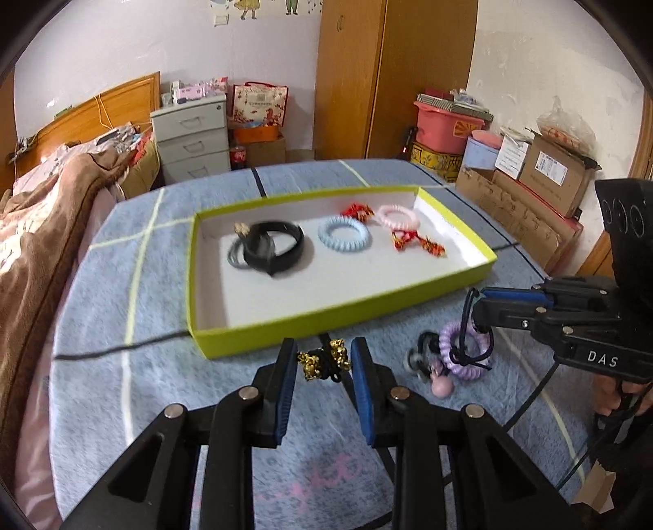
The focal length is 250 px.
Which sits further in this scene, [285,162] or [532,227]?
[285,162]

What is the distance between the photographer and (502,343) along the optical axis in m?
0.178

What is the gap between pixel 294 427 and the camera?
0.430 feet

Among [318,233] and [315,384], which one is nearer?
[315,384]

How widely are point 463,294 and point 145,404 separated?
28.1cm

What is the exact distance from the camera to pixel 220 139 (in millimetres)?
1061

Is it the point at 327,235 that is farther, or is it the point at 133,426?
the point at 327,235

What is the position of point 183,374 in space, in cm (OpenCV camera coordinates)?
(-9.4, 6.4, 14.3)

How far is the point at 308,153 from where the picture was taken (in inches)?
67.66

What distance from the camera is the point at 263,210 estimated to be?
0.827ft

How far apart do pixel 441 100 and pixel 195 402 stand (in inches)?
46.13

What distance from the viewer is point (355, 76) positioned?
2.892ft

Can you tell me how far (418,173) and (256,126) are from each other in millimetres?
1272

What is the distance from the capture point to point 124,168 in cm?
70.9

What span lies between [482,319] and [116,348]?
272mm

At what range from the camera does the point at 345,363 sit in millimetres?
116

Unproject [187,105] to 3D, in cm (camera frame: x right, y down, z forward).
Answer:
(-64.5, -83.2, 84.8)

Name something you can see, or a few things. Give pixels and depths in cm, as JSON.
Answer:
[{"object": "green tray", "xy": [341, 322], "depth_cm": 17.4}]
